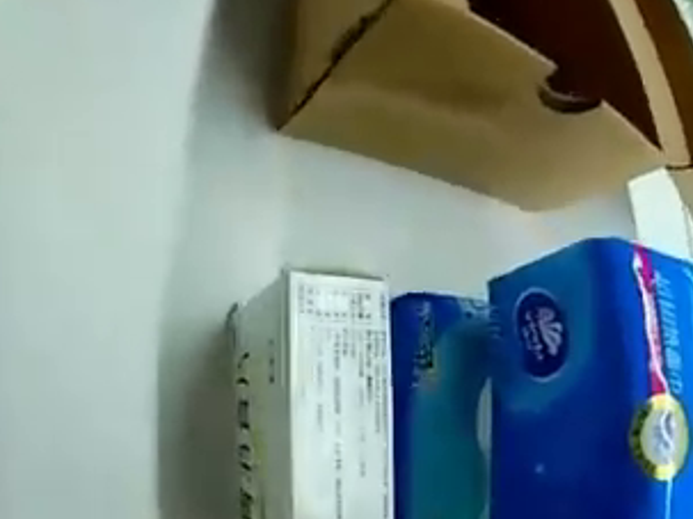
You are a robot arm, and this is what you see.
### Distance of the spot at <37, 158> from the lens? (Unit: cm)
15 centimeters

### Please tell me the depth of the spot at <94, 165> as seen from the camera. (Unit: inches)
6 inches

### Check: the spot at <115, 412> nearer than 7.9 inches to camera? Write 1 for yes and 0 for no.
1

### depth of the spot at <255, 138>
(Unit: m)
0.19 meters

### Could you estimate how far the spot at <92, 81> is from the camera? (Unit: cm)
16 centimeters

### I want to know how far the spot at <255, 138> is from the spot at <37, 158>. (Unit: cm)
9 centimeters

